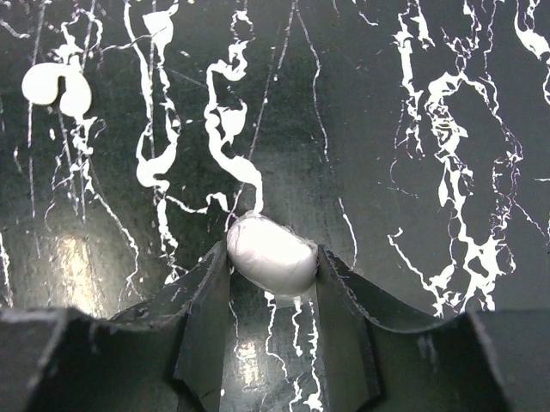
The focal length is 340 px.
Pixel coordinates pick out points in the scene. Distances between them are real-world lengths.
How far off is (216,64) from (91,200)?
97 millimetres

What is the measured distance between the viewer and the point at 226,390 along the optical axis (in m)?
0.069

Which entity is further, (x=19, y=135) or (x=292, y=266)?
(x=19, y=135)

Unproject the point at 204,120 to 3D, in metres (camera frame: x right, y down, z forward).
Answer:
(-0.040, -0.048, 0.182)

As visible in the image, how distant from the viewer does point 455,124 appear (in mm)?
215

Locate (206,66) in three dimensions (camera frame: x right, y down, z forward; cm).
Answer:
(-3.9, -7.8, 18.3)

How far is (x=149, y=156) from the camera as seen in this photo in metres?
0.176

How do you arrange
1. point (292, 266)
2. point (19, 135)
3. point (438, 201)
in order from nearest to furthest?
point (292, 266)
point (19, 135)
point (438, 201)

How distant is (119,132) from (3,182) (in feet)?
0.194

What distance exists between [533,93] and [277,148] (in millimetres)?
186

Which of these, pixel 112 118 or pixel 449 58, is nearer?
pixel 112 118

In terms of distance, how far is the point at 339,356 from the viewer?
0.155ft

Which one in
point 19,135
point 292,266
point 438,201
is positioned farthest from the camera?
point 438,201

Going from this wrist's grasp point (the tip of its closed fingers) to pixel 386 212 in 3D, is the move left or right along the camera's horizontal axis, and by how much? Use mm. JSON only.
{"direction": "right", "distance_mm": 67}

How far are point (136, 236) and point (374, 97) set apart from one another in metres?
0.158

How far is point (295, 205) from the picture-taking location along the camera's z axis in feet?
0.632

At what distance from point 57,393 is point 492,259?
9.88 inches

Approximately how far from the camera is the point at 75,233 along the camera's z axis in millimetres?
168

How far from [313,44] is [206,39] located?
0.200ft

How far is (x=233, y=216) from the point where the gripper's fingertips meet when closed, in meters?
0.045

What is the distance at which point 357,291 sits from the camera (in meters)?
0.092

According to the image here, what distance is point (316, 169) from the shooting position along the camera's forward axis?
19.5cm

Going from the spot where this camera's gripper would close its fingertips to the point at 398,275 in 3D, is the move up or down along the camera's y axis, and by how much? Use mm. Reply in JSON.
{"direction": "down", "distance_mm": 21}

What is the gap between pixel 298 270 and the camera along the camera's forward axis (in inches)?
4.94

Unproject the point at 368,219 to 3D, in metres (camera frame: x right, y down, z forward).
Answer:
(0.054, 0.006, 0.202)

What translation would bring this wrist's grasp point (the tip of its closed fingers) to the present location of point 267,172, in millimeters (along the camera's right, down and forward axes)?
(-4, -40, 40)

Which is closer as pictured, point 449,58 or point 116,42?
point 116,42
